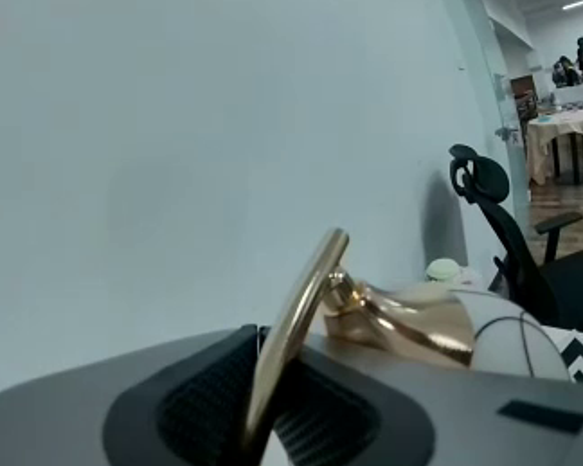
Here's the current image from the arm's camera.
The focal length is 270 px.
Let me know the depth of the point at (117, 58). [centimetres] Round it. 36 centimetres
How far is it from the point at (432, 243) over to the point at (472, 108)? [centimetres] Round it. 80 centimetres
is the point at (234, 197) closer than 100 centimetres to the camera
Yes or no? Yes
